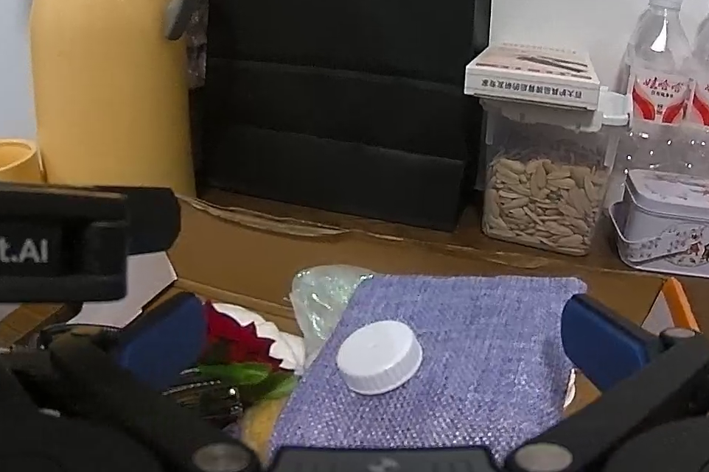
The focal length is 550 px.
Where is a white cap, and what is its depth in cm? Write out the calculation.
Position in the image: (377, 356)
Endpoints: (342, 376), (416, 339)
Apparent size = √((416 - 342)² + (376 - 339)²) = 83 px
Real size ≈ 2.9 cm
Distance from the camera = focal length · real size / apparent size = 550 · 2.9 / 83 = 19.2 cm
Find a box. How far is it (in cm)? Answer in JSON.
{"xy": [676, 223], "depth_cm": 39.1}
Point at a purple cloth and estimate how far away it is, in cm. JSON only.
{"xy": [488, 383], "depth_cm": 16.4}
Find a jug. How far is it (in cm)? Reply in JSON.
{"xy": [111, 4], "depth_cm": 36.0}
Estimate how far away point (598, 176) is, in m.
0.406
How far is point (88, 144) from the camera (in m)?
0.382
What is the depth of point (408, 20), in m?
0.432
